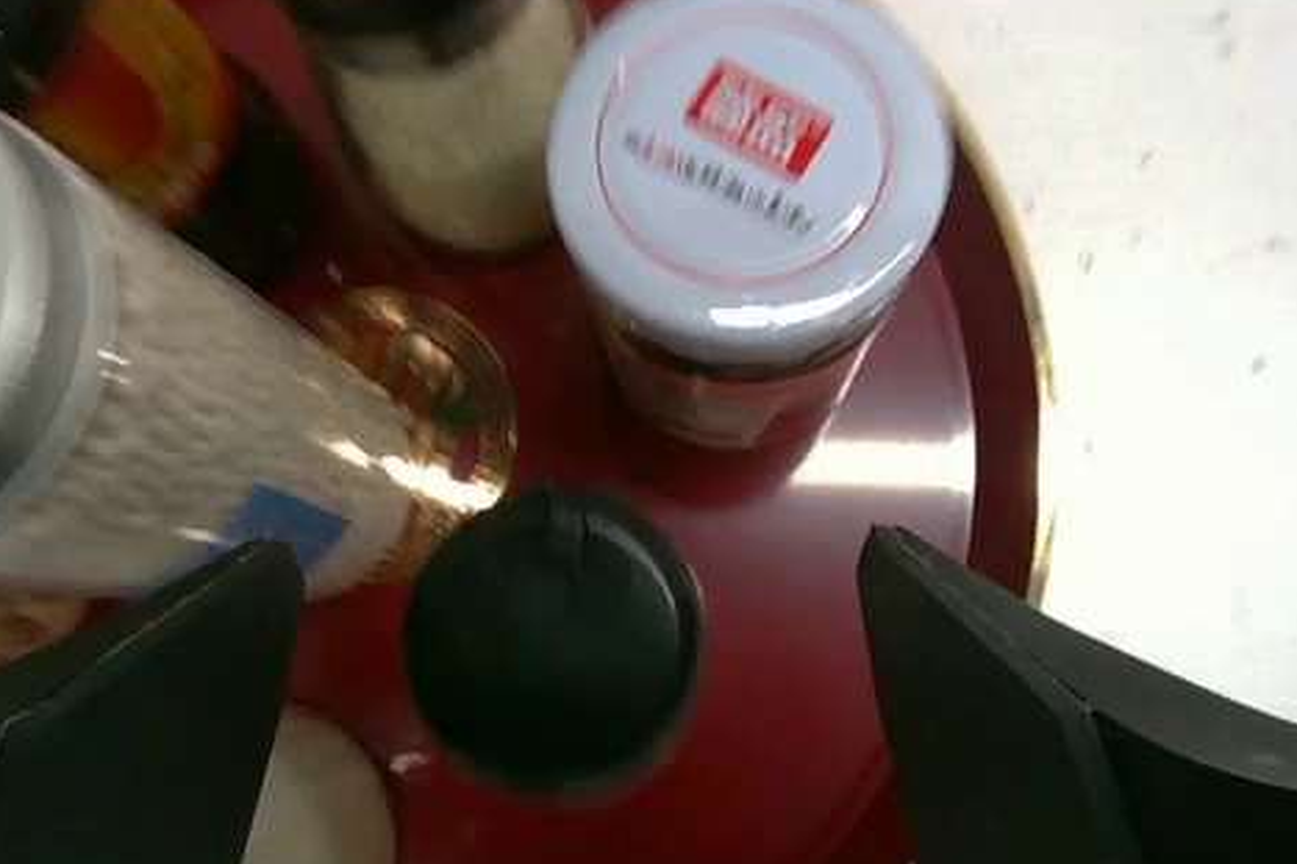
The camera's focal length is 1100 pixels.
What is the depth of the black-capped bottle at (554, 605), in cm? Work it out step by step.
Physical size ≈ 4.0 cm
Edge pixels: (554, 490), (554, 801)
Size in pixels = 801 - 490 = 311 px
Distance from the camera = focal length × physical size / size in pixels = 1100 × 4.0 / 311 = 14.1 cm
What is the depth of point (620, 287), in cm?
16.5
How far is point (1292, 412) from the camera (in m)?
0.247
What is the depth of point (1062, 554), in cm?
24.5
